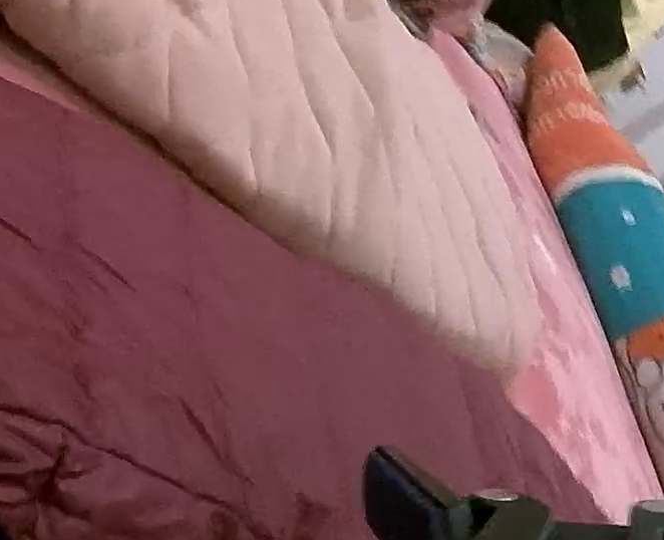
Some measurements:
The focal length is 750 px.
depth of the spot at (x=624, y=230) = 96.4 centimeters.
depth of the spot at (x=619, y=233) = 96.3 centimeters.
distance camera to the spot at (x=570, y=183) = 103.8 centimeters.
the spot at (x=652, y=144) depth estimate = 229.4 centimeters.
camera-to-spot at (x=626, y=332) distance = 89.8 centimeters.
line length the spot at (x=624, y=230) to the spot at (x=570, y=183) = 11.7 centimeters.
